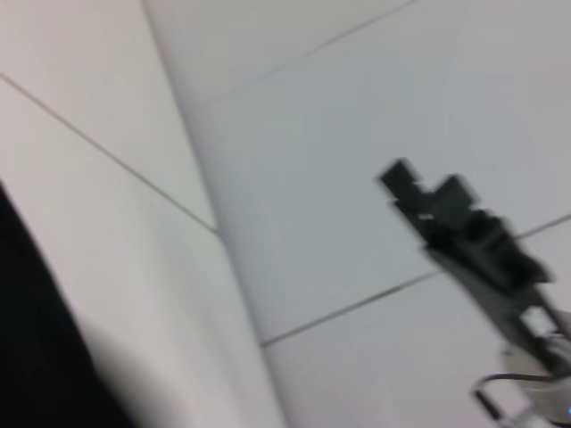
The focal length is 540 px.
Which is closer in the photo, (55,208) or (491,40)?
(55,208)

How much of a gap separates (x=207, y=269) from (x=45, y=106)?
28.9 centimetres

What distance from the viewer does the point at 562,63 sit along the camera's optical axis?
72.0 centimetres

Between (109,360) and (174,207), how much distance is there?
30.0 centimetres

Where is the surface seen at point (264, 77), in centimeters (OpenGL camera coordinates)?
(-2.2, 21.0, -81.5)

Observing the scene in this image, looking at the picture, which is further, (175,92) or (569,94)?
(175,92)

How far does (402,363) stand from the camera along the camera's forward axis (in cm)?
67.4

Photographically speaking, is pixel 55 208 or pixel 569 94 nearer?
pixel 55 208

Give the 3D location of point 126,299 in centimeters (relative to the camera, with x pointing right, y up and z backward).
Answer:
(-11.4, -6.1, -40.6)

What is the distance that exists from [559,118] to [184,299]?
52.7 centimetres

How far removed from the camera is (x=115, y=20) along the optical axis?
724 mm

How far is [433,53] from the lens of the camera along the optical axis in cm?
76.3

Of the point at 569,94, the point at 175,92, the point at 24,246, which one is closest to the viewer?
the point at 24,246

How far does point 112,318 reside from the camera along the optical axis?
14.75 inches

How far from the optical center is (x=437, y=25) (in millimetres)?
773

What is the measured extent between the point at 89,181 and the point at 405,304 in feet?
1.396

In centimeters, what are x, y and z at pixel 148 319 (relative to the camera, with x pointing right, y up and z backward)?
(-10.3, -8.1, -43.0)

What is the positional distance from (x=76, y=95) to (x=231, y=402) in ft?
1.051

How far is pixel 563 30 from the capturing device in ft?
2.401

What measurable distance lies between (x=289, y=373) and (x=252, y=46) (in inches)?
18.99

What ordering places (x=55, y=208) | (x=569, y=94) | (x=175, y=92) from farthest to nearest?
(x=175, y=92) → (x=569, y=94) → (x=55, y=208)

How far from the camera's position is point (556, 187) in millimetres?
683

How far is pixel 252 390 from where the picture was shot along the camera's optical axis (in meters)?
0.614
